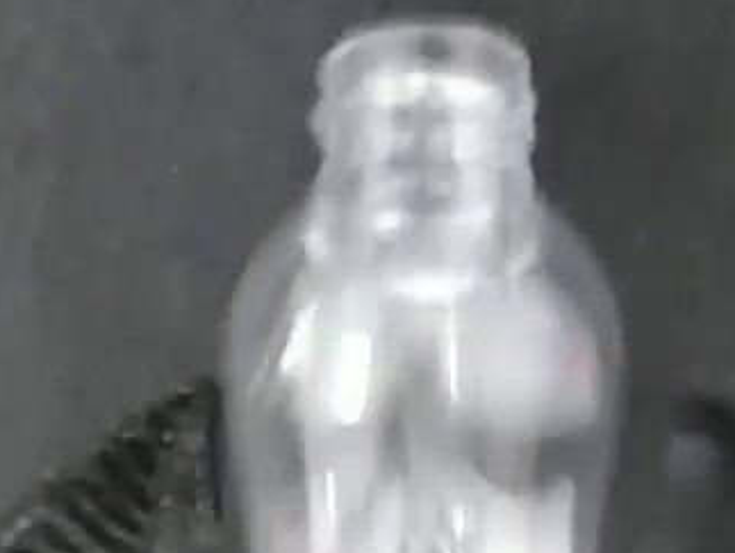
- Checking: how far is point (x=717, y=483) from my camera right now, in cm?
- It's about 11.0 centimetres away.
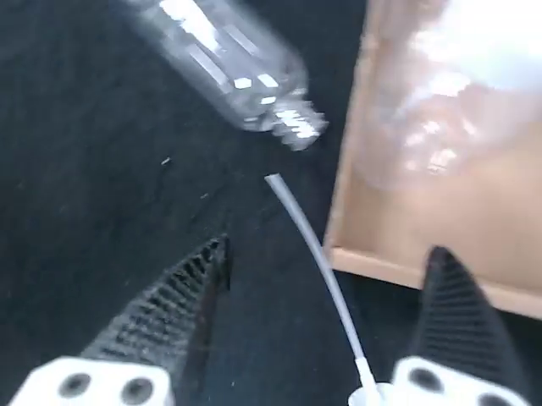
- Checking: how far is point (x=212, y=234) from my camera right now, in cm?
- It's about 18.6 centimetres away.
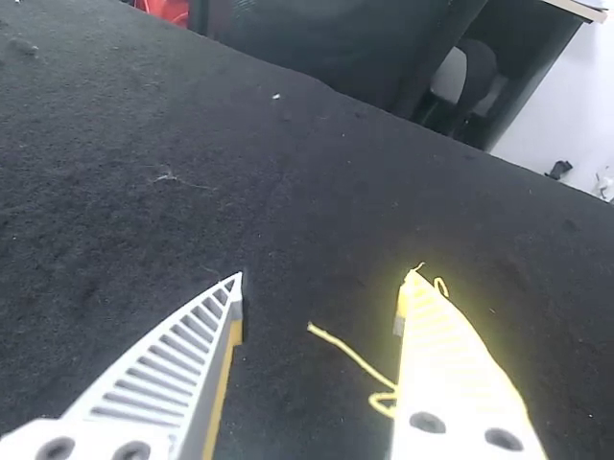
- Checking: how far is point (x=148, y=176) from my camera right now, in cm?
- It's about 28.0 centimetres away.
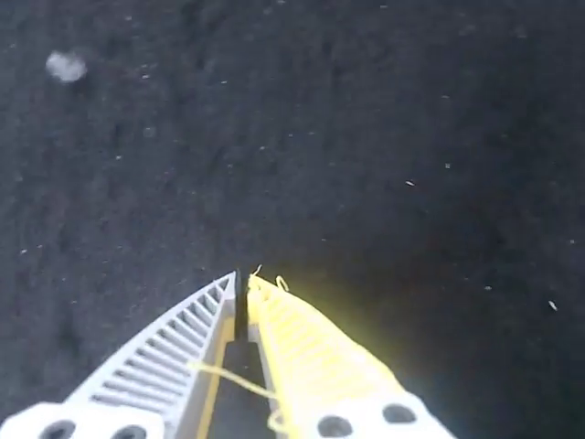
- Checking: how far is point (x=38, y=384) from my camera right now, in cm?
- It's about 13.8 centimetres away.
